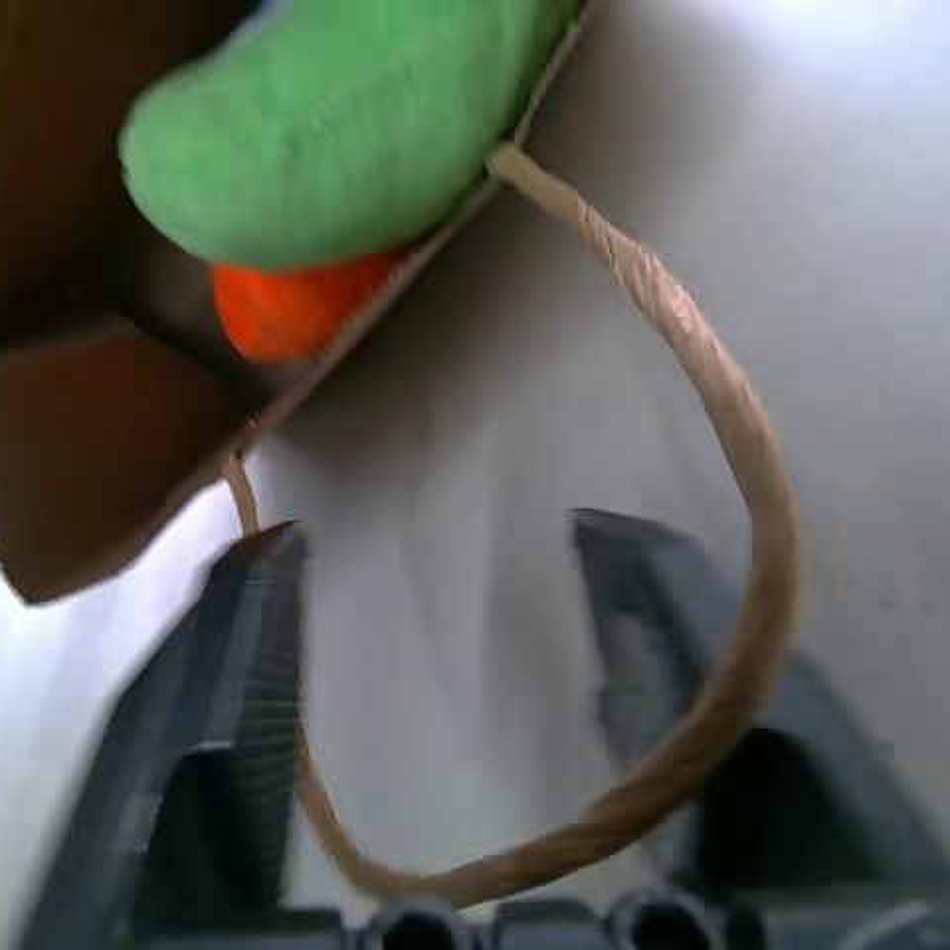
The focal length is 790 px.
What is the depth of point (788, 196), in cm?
13.1
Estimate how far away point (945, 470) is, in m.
0.10
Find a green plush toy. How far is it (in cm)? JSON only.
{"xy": [329, 137], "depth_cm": 14.3}
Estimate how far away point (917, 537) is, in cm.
9.6
